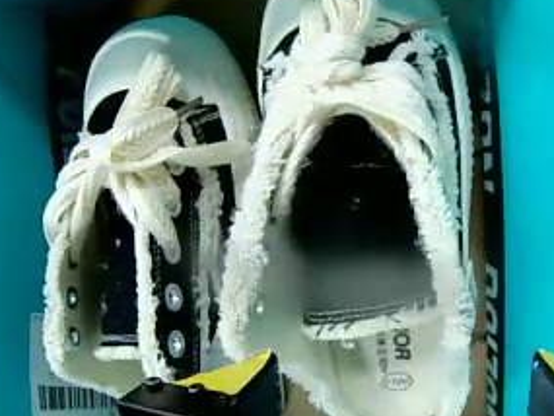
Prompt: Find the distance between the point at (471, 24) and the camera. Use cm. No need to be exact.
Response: 18 cm.

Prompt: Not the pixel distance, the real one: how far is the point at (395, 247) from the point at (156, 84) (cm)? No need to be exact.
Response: 12 cm.

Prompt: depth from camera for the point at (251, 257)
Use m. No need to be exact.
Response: 0.14 m.

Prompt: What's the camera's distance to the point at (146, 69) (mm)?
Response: 170 mm.

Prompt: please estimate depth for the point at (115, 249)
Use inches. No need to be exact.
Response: 7 in.

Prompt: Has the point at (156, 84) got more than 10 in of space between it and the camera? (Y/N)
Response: N.

